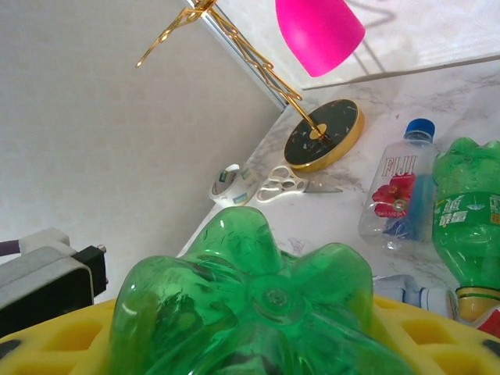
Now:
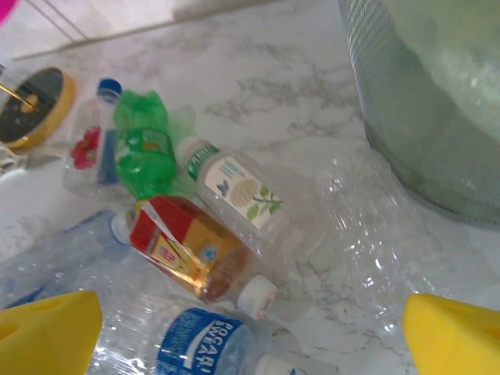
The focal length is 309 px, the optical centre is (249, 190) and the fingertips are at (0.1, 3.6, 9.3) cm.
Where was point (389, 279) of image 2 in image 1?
out of view
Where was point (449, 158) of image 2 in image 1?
out of view
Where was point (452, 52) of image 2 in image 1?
out of view
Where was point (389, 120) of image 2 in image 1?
out of view
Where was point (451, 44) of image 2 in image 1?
out of view
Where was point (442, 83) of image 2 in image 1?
out of view
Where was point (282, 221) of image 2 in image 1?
out of view
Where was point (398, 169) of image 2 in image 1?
out of view
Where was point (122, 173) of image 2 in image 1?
[446, 241]
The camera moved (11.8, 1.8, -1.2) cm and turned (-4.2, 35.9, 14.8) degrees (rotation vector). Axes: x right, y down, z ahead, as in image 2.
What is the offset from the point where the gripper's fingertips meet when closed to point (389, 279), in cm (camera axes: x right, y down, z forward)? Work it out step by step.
In image 1: out of view, so can't triangulate
Depth ≈ 23.1 cm
Right of the camera = (x - centre x) * depth / focal length = (389 - 249) * 23.1 / 309 = 10.5 cm
Down from the camera = (y - centre y) * depth / focal length = (279 - 190) * 23.1 / 309 = 6.7 cm
From the fingertips = (right, down, depth) - fingertips = (10.5, 6.7, 23.1) - (0.1, 3.6, 9.3) = (10.4, 3.1, 13.8) cm
Would the fingertips close on that exact spot? no
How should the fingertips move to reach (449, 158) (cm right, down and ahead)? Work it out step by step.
In image 1: out of view, so can't triangulate
Depth ≈ 15.7 cm
Right of the camera = (x - centre x) * depth / focal length = (449 - 249) * 15.7 / 309 = 10.2 cm
Down from the camera = (y - centre y) * depth / focal length = (158 - 190) * 15.7 / 309 = -1.6 cm
From the fingertips = (right, down, depth) - fingertips = (10.2, -1.6, 15.7) - (0.1, 3.6, 9.3) = (10.1, -5.2, 6.4) cm
Would the fingertips close on that exact spot? no
